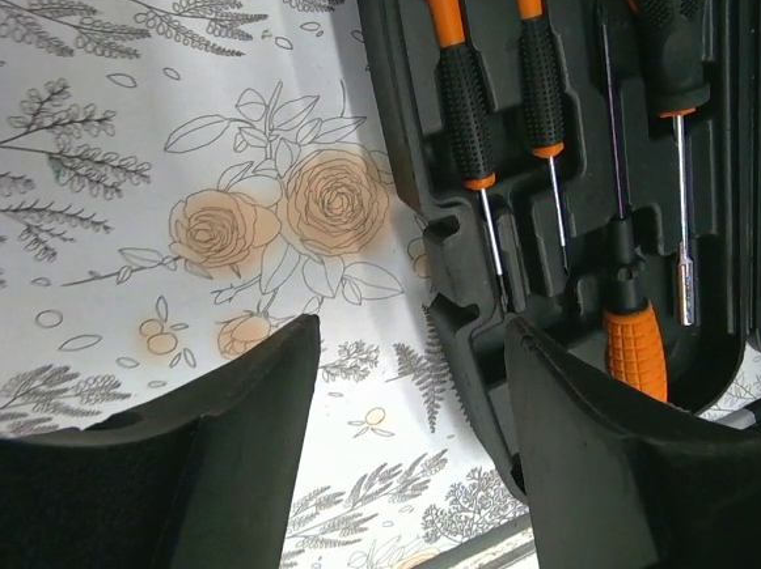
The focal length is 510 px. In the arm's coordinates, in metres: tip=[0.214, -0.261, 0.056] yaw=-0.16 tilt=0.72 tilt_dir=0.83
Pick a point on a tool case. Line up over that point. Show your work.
Tool case: at (757, 281)
Going straight down, the gripper lands at: (357, 279)
Gap right in the image ~ 0.186 m
Gap up in the image ~ -0.018 m
Image right, in the arm's axes = (cos(yaw), sin(yaw)) = (cos(-0.16), sin(-0.16)) = (0.987, -0.159)
Image up, in the arm's axes = (-sin(yaw), cos(yaw)) = (0.159, 0.987)
Move = gap right * image right + gap up * image up = 0.186 * (0.987, -0.159) + (-0.018) * (0.159, 0.987) = (0.181, -0.047) m
Goal = tip + move = (0.214, -0.261) + (0.181, -0.047) = (0.395, -0.308) m
Length of the move = sqrt(0.181**2 + (-0.047)**2) = 0.187 m
Lined up to begin with (within 0.02 m)? 0.187 >= 0.02, so no
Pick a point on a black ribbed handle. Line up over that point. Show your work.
Black ribbed handle: at (464, 101)
Going straight down, the gripper lands at: (357, 279)
Gap right in the image ~ 0.026 m
Gap up in the image ~ 0.063 m
Image right, in the arm's axes = (cos(yaw), sin(yaw)) = (cos(-0.16), sin(-0.16)) = (0.987, -0.159)
Image up, in the arm's axes = (-sin(yaw), cos(yaw)) = (0.159, 0.987)
Move = gap right * image right + gap up * image up = 0.026 * (0.987, -0.159) + 0.063 * (0.159, 0.987) = (0.036, 0.058) m
Goal = tip + move = (0.214, -0.261) + (0.036, 0.058) = (0.250, -0.203) m
Length of the move = sqrt(0.036**2 + 0.058**2) = 0.068 m
Lined up to begin with (within 0.02 m)? 0.068 >= 0.02, so no
